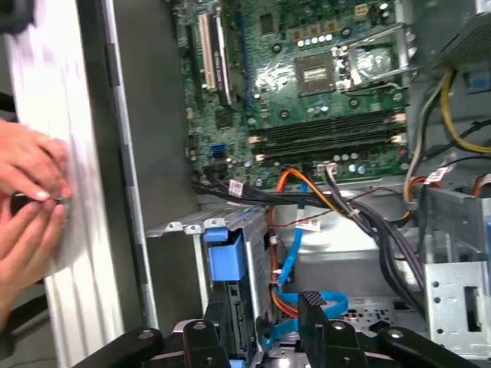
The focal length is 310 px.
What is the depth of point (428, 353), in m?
0.096
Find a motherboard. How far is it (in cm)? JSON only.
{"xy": [294, 84], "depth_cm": 34.1}
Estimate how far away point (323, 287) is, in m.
0.367
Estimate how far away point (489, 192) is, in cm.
24.5
